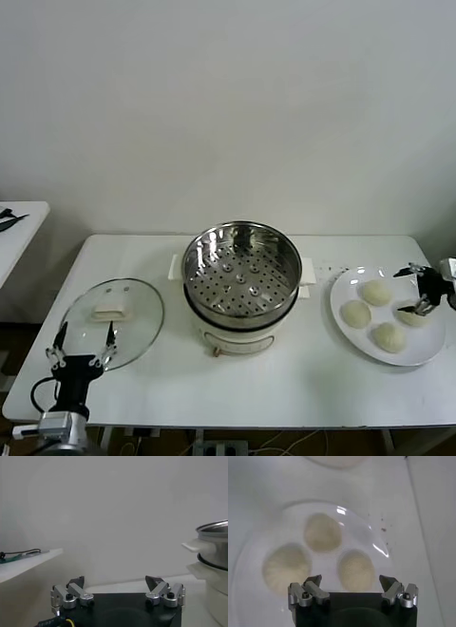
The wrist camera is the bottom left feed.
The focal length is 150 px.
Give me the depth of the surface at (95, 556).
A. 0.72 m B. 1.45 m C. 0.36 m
A
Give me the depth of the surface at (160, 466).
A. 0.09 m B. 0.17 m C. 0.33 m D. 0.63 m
D
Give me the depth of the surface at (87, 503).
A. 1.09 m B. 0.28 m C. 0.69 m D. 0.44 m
C
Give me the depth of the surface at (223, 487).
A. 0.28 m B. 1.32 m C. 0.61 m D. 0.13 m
C
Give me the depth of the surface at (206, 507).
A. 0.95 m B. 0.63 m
B
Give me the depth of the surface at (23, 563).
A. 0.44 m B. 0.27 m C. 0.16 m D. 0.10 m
A
